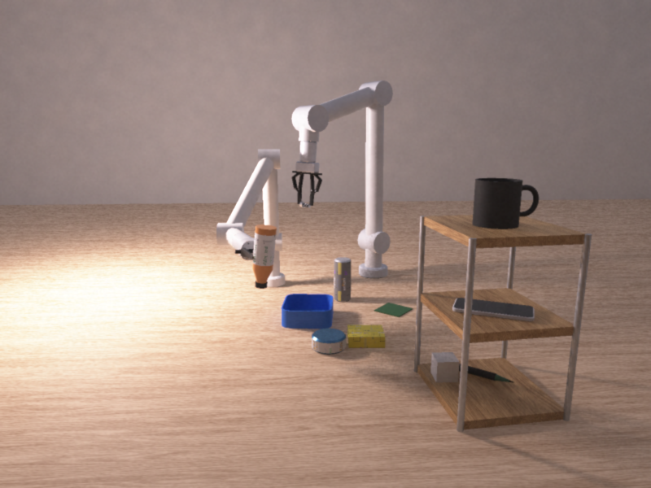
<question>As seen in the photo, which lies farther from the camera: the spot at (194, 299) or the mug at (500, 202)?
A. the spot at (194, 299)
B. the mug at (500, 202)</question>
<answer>A.</answer>
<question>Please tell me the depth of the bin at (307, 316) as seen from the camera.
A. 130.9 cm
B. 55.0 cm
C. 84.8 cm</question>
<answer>A.</answer>
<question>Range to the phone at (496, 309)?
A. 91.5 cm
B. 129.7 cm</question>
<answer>A.</answer>
